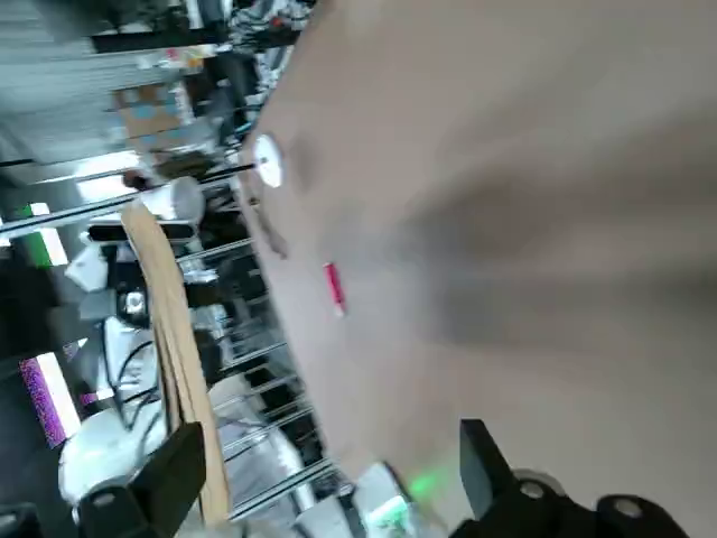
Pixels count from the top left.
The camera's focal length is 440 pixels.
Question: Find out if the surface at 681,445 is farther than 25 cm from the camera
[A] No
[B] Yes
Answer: B

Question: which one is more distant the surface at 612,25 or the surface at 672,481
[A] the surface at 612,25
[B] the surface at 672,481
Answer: B

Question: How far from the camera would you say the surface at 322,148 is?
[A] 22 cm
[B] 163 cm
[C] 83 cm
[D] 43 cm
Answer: C

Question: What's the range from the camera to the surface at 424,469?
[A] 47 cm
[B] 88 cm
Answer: B

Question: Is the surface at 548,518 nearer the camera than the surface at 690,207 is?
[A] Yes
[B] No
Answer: A

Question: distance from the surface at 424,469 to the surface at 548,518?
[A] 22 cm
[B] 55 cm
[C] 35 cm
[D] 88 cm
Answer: D

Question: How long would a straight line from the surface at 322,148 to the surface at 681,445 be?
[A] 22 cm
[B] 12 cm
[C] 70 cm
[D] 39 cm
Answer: C

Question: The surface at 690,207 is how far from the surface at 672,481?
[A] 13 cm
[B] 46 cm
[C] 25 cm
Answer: C

